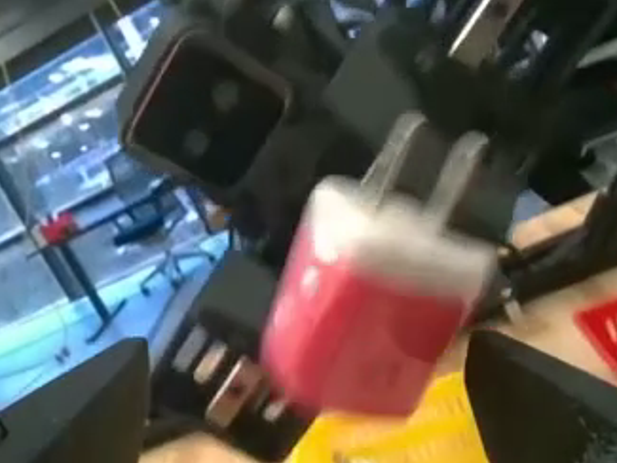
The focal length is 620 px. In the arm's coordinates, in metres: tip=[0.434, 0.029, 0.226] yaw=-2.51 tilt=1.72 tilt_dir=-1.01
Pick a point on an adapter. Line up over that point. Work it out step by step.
Adapter: at (378, 310)
Spot straight below the gripper: (315, 356)
Error right in the picture ~ 0.014 m
Error up in the picture ~ -0.009 m (measured in the arm's xy plane; from this camera angle, the point appears above the landing spot)
Picture right, in the arm's axes = (cos(yaw), sin(yaw)) = (cos(-2.51), sin(-2.51)) = (-0.807, -0.590)
Picture up, in the arm's axes = (-sin(yaw), cos(yaw)) = (0.590, -0.807)
Move = error right * picture right + error up * picture up = 0.014 * (-0.807, -0.590) + (-0.009) * (0.590, -0.807) = (-0.017, -0.001) m
New position = tip + move = (0.434, 0.029) + (-0.017, -0.001) = (0.417, 0.028) m
Length of the move = sqrt((-0.017)**2 + (-0.001)**2) = 0.017 m
Already lined up (within 0.02 m)? 0.017 < 0.02, so yes
